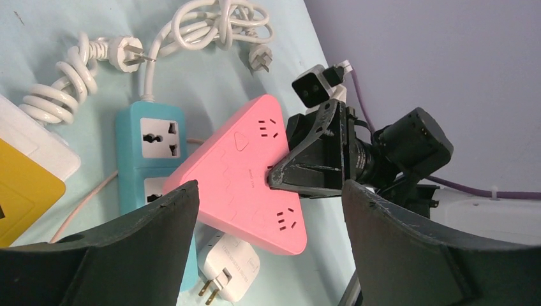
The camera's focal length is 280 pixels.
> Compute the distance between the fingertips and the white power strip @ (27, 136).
154 mm
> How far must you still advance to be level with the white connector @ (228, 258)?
16 mm
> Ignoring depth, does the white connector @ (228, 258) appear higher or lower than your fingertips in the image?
lower
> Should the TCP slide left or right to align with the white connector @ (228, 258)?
left
